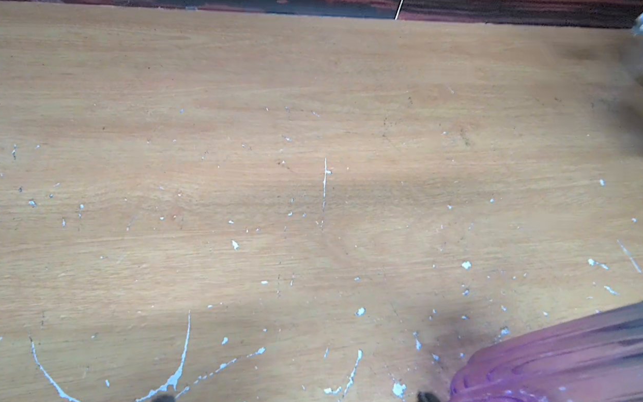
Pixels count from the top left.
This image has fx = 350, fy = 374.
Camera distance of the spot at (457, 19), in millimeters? 603 millimeters.
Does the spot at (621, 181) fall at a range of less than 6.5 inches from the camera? No.
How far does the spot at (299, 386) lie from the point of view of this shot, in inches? 8.5 inches.
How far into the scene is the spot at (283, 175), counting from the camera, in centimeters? 31.8 centimeters.
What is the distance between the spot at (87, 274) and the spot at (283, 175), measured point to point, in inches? 6.8 inches.
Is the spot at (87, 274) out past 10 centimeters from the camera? Yes.
